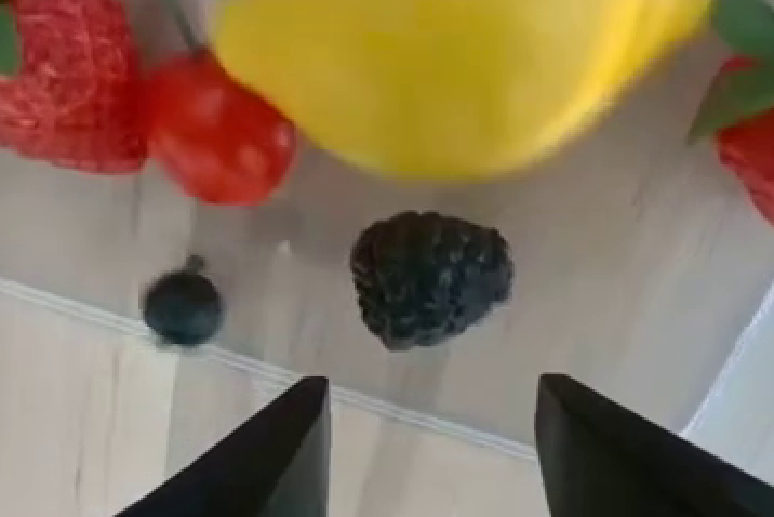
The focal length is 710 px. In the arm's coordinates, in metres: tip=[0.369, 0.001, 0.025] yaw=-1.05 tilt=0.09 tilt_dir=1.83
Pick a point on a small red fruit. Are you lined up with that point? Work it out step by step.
Small red fruit: pixel (223, 128)
Spot straight below the gripper: (444, 350)
Offset right in the picture ≈ -0.037 m
Offset up in the picture ≈ 0.041 m
Picture right, in the arm's axes = (cos(yaw), sin(yaw)) = (cos(-1.05), sin(-1.05)) = (0.498, -0.867)
Picture up, in the arm's axes = (-sin(yaw), cos(yaw)) = (0.867, 0.498)
Move = offset right × picture right + offset up × picture up = -0.037 × (0.498, -0.867) + 0.041 × (0.867, 0.498) = (0.017, 0.052) m
Goal = tip + move = (0.369, 0.001) + (0.017, 0.052) = (0.386, 0.053) m
Length of the move = √(0.017² + 0.052²) = 0.055 m
Lined up (within 0.02 m)? 0.055 ≥ 0.02, so no
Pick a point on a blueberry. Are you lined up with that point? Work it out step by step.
Blueberry: pixel (184, 306)
Spot straight below the gripper: (444, 350)
Offset right in the picture ≈ -0.052 m
Offset up in the picture ≈ 0.004 m
Picture right, in the arm's axes = (cos(yaw), sin(yaw)) = (cos(-1.05), sin(-1.05)) = (0.498, -0.867)
Picture up, in the arm's axes = (-sin(yaw), cos(yaw)) = (0.867, 0.498)
Move = offset right × picture right + offset up × picture up = -0.052 × (0.498, -0.867) + 0.004 × (0.867, 0.498) = (-0.022, 0.047) m
Goal = tip + move = (0.369, 0.001) + (-0.022, 0.047) = (0.347, 0.048) m
Length of the move = √((-0.022)² + 0.047²) = 0.052 m
Lined up (within 0.02 m)? 0.052 ≥ 0.02, so no
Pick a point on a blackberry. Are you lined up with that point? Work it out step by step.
Blackberry: pixel (429, 277)
Spot straight below the gripper: (444, 350)
Offset right in the picture ≈ -0.003 m
Offset up in the picture ≈ 0.015 m
Picture right, in the arm's axes = (cos(yaw), sin(yaw)) = (cos(-1.05), sin(-1.05)) = (0.498, -0.867)
Picture up, in the arm's axes = (-sin(yaw), cos(yaw)) = (0.867, 0.498)
Move = offset right × picture right + offset up × picture up = -0.003 × (0.498, -0.867) + 0.015 × (0.867, 0.498) = (0.012, 0.010) m
Goal = tip + move = (0.369, 0.001) + (0.012, 0.010) = (0.381, 0.011) m
Length of the move = √(0.012² + 0.010²) = 0.016 m
Lined up (within 0.02 m)? 0.016 < 0.02, so yes
